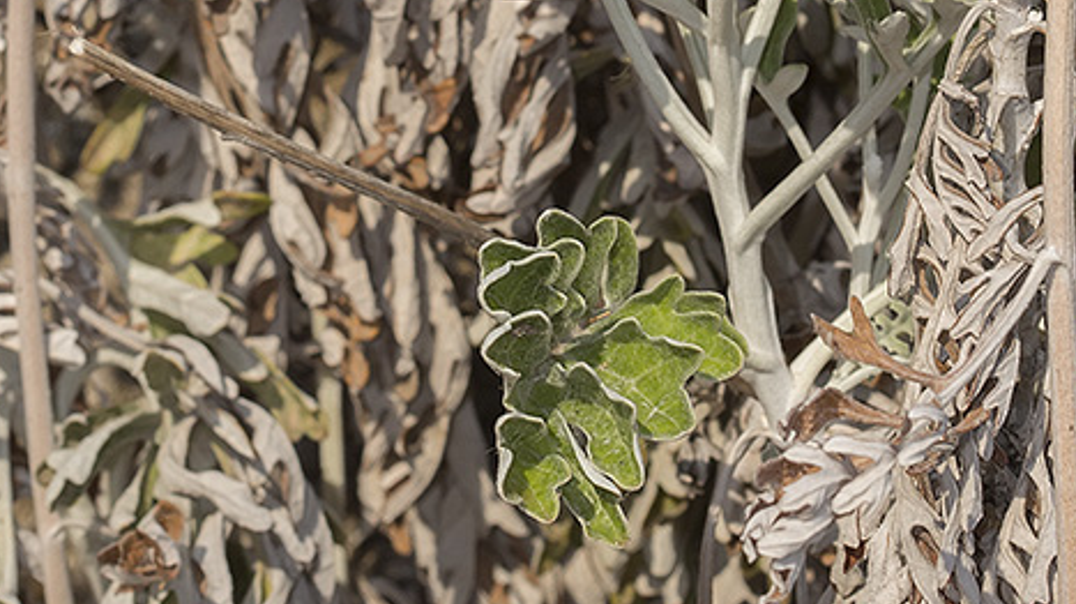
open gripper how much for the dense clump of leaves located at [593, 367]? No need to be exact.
Probably around 5 cm.
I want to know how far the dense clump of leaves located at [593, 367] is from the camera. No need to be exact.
43 cm, roughly.
